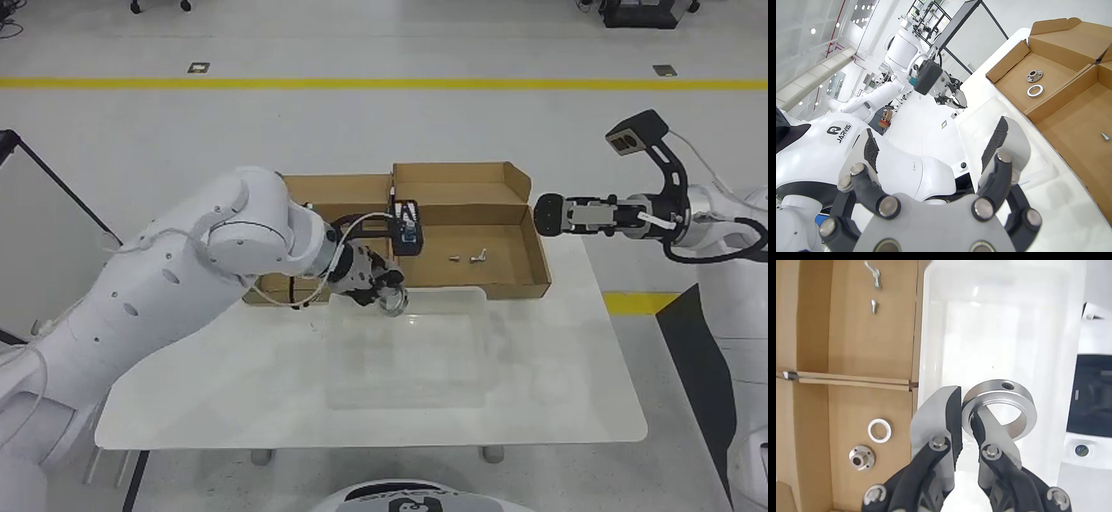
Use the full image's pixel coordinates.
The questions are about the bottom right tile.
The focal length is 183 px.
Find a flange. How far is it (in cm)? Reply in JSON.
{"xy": [861, 459], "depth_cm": 36.3}
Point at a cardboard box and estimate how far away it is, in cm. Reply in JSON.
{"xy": [850, 334], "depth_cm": 35.5}
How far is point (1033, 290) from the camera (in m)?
0.324
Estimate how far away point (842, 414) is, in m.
0.377
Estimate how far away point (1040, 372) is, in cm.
34.0
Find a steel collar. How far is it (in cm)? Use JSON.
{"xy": [990, 393], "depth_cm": 11.7}
